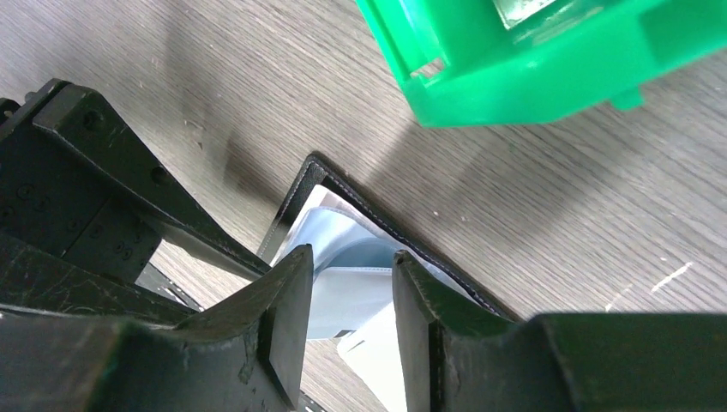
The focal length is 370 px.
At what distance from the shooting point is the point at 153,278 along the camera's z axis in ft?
1.11

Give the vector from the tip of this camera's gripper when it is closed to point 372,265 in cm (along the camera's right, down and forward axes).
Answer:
(0.9, 0.8, 2.5)

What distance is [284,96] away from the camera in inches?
6.61

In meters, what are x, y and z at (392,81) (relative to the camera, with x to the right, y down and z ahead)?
(0.013, -0.049, 0.141)

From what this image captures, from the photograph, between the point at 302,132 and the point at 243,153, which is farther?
the point at 243,153

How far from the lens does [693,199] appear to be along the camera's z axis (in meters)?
0.11

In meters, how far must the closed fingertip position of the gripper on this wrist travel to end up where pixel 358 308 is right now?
0.05

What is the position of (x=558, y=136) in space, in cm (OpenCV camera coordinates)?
(6.7, -2.5, 12.3)

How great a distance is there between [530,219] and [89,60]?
26.0 cm

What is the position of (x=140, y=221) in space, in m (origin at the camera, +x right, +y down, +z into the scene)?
(-0.110, 0.006, 0.184)

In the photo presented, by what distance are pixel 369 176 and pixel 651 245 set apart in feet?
0.35

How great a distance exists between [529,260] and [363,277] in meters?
0.07

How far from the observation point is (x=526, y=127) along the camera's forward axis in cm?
12.6

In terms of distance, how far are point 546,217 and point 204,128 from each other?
17.6cm

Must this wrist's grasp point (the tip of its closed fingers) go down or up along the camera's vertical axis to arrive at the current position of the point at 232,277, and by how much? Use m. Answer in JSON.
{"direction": "down", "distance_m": 0.031}

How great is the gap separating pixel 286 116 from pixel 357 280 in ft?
0.27

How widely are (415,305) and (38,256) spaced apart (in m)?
0.13

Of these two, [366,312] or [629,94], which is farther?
[366,312]

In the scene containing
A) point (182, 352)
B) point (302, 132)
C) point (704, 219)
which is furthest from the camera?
point (302, 132)

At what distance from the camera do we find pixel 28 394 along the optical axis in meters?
0.03

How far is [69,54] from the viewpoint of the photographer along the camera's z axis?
0.23m

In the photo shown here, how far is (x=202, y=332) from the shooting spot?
67 mm

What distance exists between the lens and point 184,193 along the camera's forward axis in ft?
0.55

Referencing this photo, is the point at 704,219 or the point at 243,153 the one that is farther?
the point at 243,153

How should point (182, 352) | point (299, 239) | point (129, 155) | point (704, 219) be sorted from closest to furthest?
point (182, 352) < point (704, 219) < point (129, 155) < point (299, 239)

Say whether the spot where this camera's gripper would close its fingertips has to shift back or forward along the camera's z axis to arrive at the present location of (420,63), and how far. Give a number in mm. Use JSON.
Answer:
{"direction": "back", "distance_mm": 58}

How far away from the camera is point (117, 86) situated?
222mm
